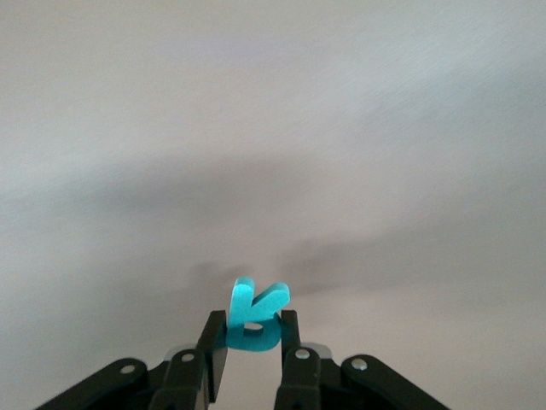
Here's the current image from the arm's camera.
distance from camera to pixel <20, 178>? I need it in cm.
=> 20.0
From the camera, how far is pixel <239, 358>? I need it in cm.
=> 22.0
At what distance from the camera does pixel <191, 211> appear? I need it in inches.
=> 8.0
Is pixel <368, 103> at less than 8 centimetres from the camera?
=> No.
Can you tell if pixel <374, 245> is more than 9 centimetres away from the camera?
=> Yes.
